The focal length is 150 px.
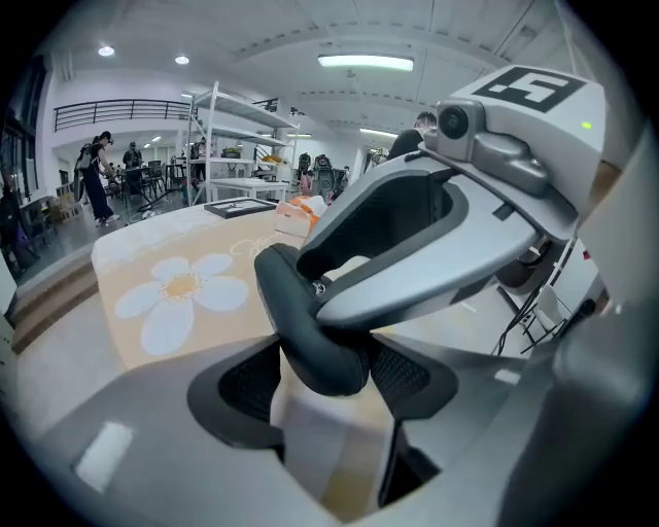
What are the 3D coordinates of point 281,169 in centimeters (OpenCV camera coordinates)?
(-91.1, -194.8, 301.2)

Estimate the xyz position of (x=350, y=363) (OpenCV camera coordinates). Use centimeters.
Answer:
(1.4, 5.4, 7.0)

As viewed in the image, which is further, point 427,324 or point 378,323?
point 427,324

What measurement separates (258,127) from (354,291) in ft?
15.553

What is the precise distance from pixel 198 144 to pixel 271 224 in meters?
2.490

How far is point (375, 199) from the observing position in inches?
3.96

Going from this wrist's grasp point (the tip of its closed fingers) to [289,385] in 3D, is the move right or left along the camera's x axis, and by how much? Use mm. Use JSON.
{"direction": "left", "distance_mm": 35}

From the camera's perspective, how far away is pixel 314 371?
0.235 ft

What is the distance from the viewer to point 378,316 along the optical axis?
0.212 ft

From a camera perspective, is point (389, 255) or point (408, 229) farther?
point (408, 229)

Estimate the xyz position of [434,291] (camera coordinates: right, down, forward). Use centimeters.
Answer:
(4.4, 1.3, 5.3)

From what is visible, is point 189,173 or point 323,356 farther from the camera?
point 189,173

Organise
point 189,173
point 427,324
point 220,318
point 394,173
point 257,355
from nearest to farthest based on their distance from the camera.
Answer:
point 257,355, point 394,173, point 220,318, point 427,324, point 189,173

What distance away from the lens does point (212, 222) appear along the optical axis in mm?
346

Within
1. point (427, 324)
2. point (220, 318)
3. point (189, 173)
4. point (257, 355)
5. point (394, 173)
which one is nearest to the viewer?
point (257, 355)

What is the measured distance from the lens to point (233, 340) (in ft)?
0.412

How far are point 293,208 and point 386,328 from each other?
0.290 metres

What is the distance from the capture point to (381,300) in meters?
0.063

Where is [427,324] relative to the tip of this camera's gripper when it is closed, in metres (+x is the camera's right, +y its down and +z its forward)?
(0.134, 0.036, 0.069)

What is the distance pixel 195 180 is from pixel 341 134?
4.145 metres

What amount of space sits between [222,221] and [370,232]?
15.65 inches

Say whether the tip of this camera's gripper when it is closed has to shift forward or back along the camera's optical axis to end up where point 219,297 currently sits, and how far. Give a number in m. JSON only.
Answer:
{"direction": "forward", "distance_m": 0.053}

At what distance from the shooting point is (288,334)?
83 millimetres

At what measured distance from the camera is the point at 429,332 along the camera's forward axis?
0.167 metres

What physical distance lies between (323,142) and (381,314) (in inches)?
213.04

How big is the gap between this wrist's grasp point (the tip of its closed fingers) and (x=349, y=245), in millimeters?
64

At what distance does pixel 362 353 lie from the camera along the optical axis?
0.065 meters
